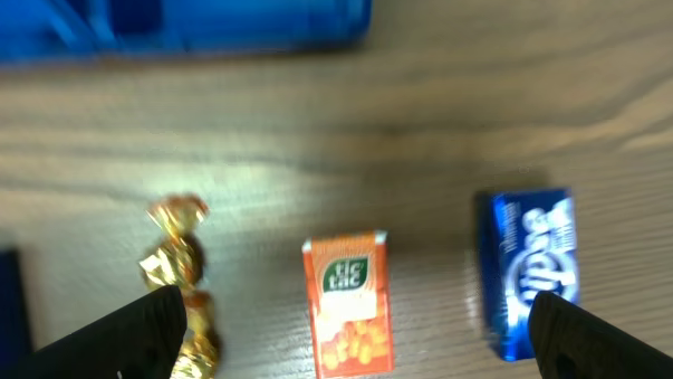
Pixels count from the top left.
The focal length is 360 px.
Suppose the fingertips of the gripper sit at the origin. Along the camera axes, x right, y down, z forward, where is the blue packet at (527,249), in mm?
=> 78, -4, 63
